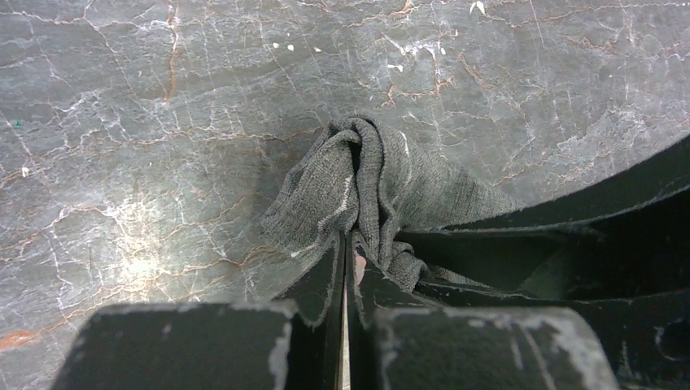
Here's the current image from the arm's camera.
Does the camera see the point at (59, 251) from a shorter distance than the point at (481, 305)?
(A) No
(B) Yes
A

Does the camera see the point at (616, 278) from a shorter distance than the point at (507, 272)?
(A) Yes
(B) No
A

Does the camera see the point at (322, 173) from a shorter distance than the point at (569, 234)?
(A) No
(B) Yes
A

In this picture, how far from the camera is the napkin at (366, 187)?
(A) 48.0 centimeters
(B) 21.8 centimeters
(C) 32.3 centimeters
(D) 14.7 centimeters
D

